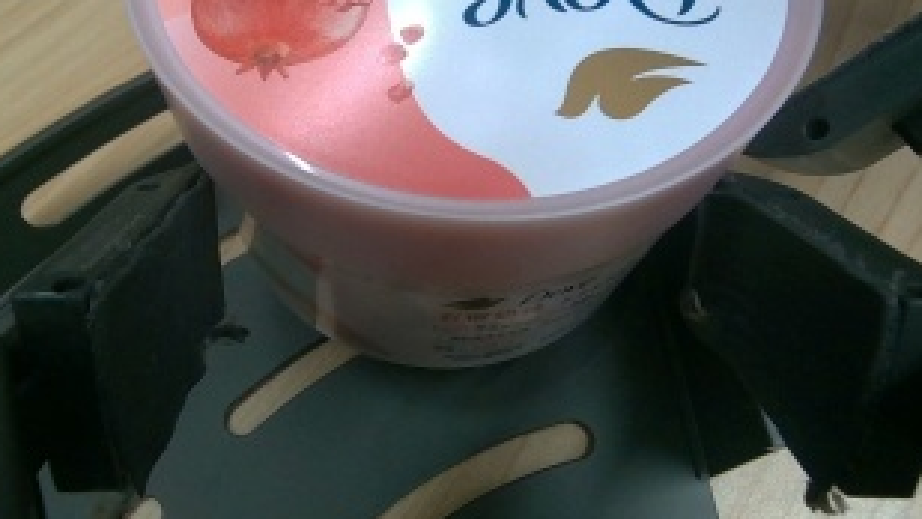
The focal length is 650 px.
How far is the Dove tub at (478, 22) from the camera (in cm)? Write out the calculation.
Actual size ≈ 6.7 cm
Opposite edges: (168, 96), (786, 96)
Size in pixels = 786 - 168 = 618 px
Distance from the camera = focal length × actual size / size in pixels = 650 × 6.7 / 618 = 7.0 cm
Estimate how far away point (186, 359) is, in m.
0.08
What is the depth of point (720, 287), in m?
0.09
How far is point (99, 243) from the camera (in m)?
0.07
